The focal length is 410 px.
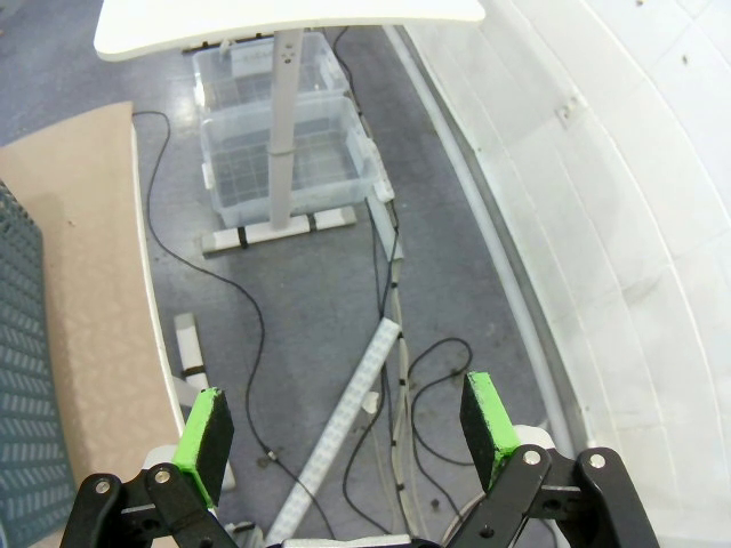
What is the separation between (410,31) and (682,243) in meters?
1.50

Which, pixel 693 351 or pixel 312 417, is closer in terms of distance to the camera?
pixel 693 351

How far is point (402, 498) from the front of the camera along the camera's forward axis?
3.670 feet

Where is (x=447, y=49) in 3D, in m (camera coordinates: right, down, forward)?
(0.325, -0.943, 1.447)

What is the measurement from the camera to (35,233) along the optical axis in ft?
0.97

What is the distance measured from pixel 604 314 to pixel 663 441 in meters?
0.41

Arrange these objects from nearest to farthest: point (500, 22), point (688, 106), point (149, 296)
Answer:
point (149, 296), point (688, 106), point (500, 22)

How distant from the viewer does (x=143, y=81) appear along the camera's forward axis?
1.42m

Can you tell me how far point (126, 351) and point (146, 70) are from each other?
167.4cm

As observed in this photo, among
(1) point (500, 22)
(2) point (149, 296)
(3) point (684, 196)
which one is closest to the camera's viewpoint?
(2) point (149, 296)

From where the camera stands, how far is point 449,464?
1176mm

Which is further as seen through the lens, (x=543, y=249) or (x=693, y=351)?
(x=543, y=249)

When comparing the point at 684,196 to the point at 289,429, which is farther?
the point at 289,429

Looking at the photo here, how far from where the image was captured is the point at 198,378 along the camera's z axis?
1.10 meters

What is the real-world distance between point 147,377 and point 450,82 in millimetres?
1576

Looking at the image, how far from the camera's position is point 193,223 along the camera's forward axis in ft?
4.16

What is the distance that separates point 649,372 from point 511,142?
2.765ft

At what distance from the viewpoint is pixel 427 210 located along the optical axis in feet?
4.72

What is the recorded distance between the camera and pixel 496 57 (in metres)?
1.20

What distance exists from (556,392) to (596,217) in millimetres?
620

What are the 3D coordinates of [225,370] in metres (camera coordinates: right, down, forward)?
(-0.405, 0.242, 1.146)

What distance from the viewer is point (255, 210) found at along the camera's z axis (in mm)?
1205

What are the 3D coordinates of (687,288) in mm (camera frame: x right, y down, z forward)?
(749, 3, 763)
